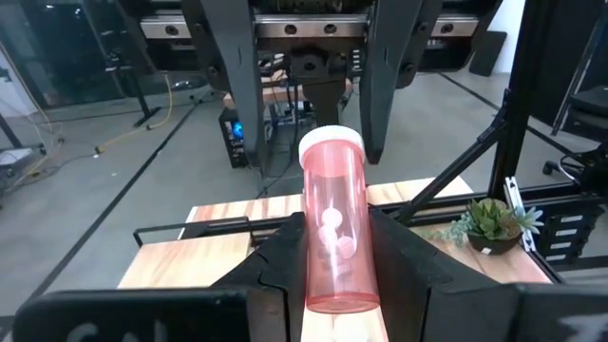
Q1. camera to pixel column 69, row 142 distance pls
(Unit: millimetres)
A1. About 4088 millimetres

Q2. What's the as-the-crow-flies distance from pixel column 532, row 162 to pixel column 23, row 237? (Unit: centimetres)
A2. About 407 centimetres

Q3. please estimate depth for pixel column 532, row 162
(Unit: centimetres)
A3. About 238 centimetres

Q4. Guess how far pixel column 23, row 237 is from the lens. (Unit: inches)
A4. About 96 inches

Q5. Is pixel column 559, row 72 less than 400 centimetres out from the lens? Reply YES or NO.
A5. YES

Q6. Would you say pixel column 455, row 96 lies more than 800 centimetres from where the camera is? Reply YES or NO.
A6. NO

